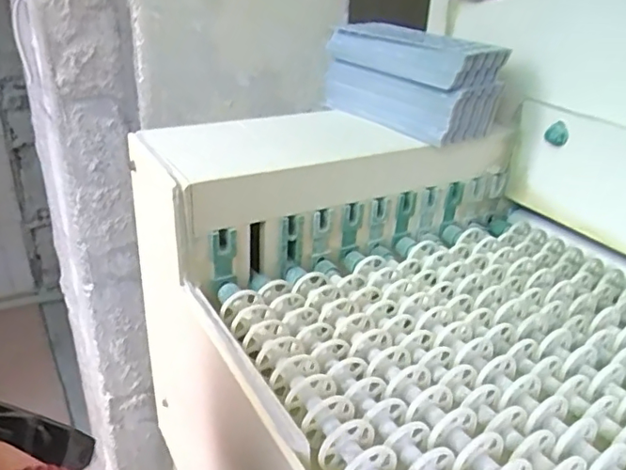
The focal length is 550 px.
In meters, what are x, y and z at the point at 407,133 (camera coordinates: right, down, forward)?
(0.102, -0.109, 0.599)

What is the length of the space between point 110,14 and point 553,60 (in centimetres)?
59.5

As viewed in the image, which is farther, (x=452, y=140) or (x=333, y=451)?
(x=452, y=140)

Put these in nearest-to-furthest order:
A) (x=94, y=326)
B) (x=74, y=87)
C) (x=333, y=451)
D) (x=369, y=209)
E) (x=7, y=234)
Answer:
(x=333, y=451) < (x=369, y=209) < (x=74, y=87) < (x=94, y=326) < (x=7, y=234)

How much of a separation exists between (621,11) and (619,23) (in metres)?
0.03

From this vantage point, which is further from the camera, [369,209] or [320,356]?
[369,209]

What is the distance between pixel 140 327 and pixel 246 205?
0.56m

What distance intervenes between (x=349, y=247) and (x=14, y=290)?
1821mm

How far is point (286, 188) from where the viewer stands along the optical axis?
0.50 m

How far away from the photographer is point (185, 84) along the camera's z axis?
789mm

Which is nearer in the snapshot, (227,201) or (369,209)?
(227,201)

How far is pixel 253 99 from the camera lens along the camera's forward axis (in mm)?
855

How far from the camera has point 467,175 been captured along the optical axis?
0.62m

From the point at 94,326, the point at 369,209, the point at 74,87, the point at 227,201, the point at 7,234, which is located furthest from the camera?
the point at 7,234

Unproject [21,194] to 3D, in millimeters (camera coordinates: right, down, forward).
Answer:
(-1014, -142, 1926)

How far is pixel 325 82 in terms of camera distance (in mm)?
716

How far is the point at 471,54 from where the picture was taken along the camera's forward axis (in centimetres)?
52.7

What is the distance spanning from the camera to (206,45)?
0.76 meters

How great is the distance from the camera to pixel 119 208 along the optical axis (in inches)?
33.22

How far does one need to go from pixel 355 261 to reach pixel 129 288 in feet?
1.65

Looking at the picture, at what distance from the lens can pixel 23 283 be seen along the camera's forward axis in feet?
6.60

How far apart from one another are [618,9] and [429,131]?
10.95 inches

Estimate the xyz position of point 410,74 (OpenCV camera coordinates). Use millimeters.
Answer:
(103, -170, 587)
